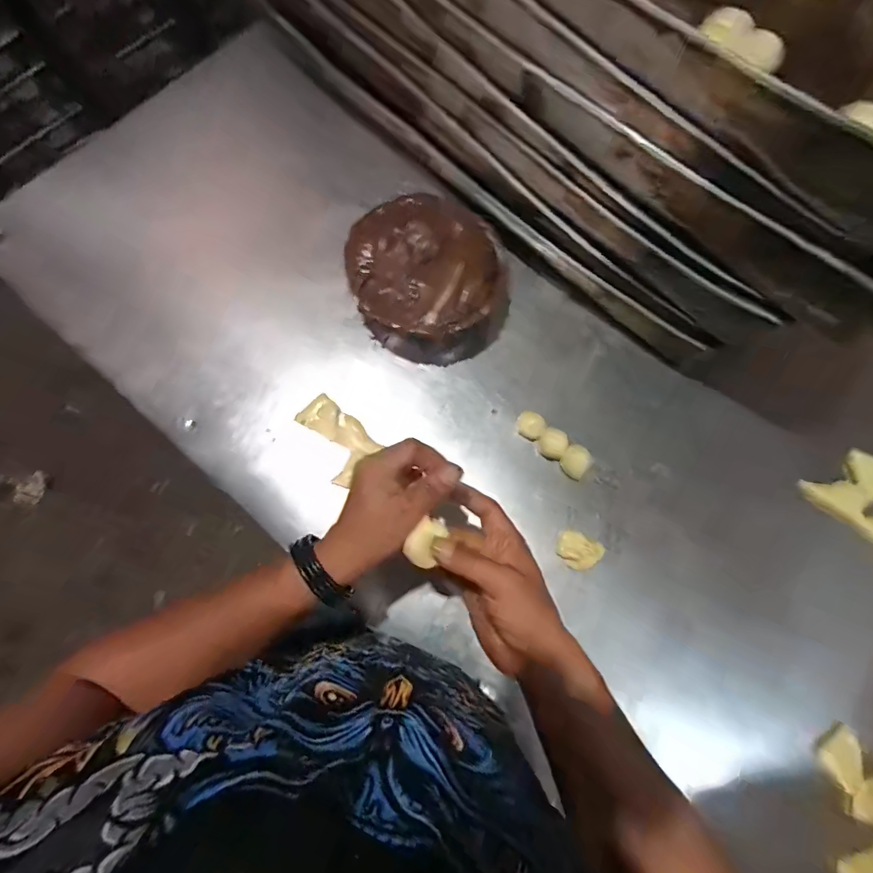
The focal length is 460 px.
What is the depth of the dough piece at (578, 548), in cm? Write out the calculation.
Edge pixels: (558, 536), (601, 559)
True size: about 5.3 cm
Apparent size = sqrt((601 - 558)^2 + (559 - 536)^2) = 49 px
Distance from the camera = focal length * true size / apparent size = 460 * 5.3 / 49 = 49.8 cm
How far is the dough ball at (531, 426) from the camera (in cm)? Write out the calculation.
Edge pixels: (517, 417), (542, 434)
True size: about 3.6 cm
Apparent size = sqrt((542 - 517)^2 + (434 - 417)^2) = 30 px
Distance from the camera = focal length * true size / apparent size = 460 * 3.6 / 30 = 55.2 cm
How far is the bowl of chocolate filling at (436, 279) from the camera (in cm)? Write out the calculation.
Edge pixels: (426, 193), (426, 364)
True size: about 20.3 cm
Apparent size = 364 - 193 = 171 px
Distance from the camera = focal length * true size / apparent size = 460 * 20.3 / 171 = 54.6 cm
